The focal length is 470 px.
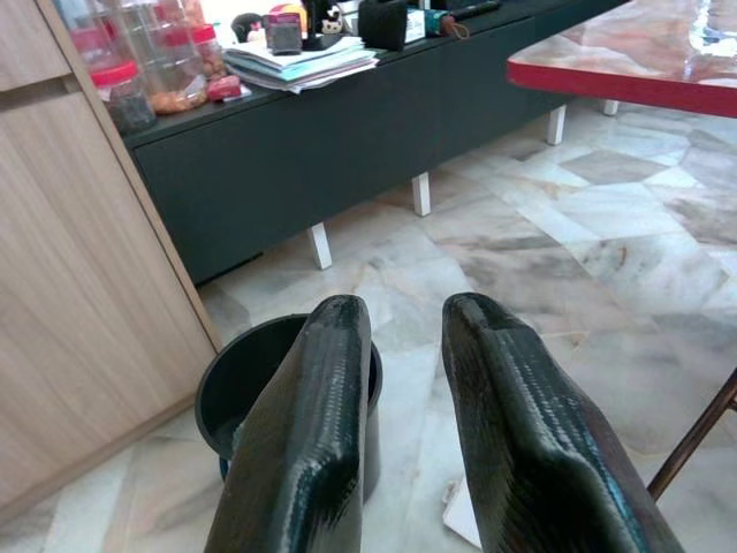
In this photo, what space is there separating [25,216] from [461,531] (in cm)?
83.1

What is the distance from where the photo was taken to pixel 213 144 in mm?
933

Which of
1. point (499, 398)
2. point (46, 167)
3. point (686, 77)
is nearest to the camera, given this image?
point (499, 398)

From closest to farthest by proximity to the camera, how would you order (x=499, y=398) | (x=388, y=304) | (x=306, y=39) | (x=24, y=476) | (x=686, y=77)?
(x=499, y=398)
(x=686, y=77)
(x=24, y=476)
(x=306, y=39)
(x=388, y=304)

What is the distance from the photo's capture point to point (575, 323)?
3.701ft

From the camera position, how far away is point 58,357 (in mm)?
785

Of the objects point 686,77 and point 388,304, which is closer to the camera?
point 686,77

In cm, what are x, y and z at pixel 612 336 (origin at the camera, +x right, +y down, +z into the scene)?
(56.3, 14.7, 108.5)

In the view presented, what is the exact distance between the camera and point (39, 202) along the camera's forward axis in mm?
669

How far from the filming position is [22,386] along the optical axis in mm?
771

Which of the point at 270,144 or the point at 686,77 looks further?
the point at 270,144

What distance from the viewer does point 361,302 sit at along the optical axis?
0.092 metres

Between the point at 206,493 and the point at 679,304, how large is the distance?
3.760 ft

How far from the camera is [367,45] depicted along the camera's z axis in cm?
116.1

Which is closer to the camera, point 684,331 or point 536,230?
point 684,331

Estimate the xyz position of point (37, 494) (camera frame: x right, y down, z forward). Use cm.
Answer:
(-63.0, 42.1, 89.5)

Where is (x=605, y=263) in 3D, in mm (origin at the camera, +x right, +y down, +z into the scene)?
(642, -28, 1275)

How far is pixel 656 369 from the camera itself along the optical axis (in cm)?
99.9

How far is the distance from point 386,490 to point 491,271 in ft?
2.198

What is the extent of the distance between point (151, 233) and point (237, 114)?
0.308 meters

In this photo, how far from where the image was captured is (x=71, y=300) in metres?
0.756

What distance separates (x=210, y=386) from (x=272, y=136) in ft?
1.736

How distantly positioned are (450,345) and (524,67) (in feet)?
1.262
